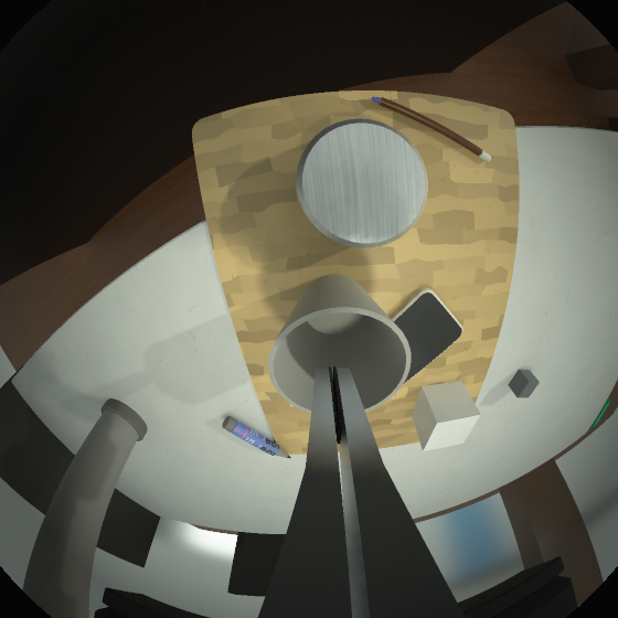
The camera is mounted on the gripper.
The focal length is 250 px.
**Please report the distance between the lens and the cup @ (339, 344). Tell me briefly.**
The camera is separated from the cup @ (339, 344) by 8.2 inches.

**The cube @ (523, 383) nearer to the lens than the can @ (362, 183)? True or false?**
False.

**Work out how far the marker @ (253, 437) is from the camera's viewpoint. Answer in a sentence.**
The range from the camera to the marker @ (253, 437) is 11.2 inches.

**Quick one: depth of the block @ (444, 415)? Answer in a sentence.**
Seen from the camera, the block @ (444, 415) lies at a depth of 8.3 inches.

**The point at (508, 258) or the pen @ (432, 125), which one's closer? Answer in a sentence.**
Of the pen @ (432, 125) and the point at (508, 258), the one in front from the camera's view is the pen @ (432, 125).

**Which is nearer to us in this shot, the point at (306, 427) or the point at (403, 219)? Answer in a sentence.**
Of the point at (306, 427) and the point at (403, 219), the lower depth value goes to the point at (403, 219).

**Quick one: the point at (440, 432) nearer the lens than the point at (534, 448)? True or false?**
True.

